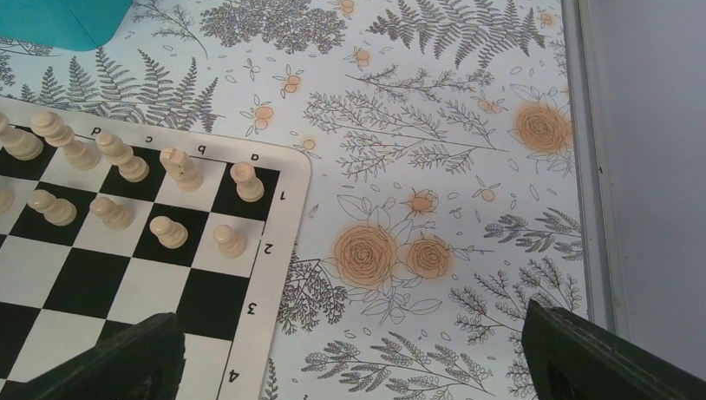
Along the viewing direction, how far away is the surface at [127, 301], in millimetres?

Roughly 216 millimetres.

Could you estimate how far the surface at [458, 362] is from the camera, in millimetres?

Roughly 218 millimetres from the viewpoint.

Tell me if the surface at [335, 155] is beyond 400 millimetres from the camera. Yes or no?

No.

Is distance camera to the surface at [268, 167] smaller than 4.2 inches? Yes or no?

No.

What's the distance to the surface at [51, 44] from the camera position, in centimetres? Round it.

About 28 centimetres.

